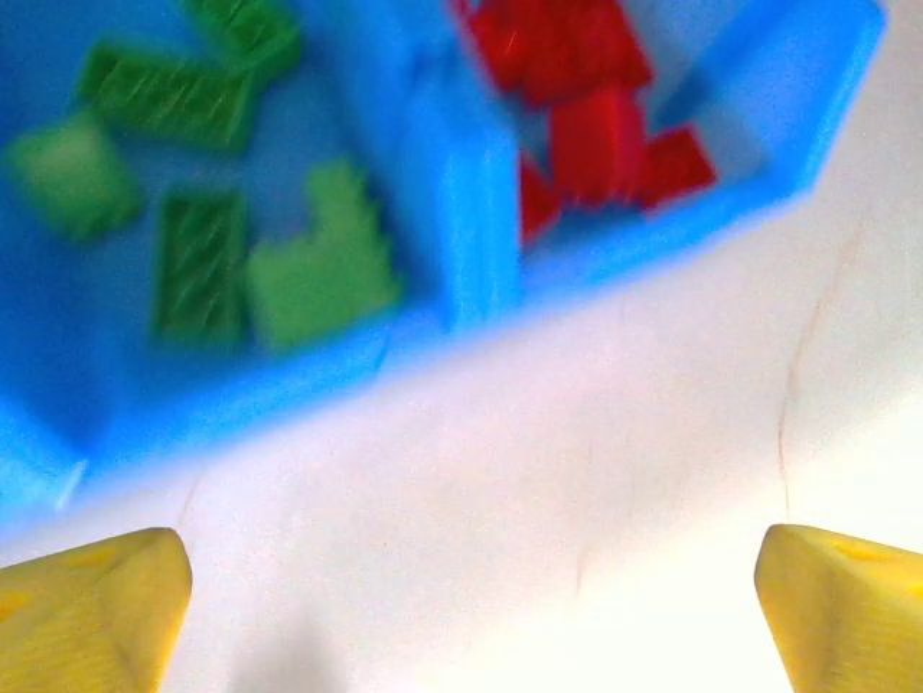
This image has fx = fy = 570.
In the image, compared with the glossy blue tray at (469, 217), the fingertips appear lower.
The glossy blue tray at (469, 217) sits 7 inches from the camera.
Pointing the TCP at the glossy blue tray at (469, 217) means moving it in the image up.
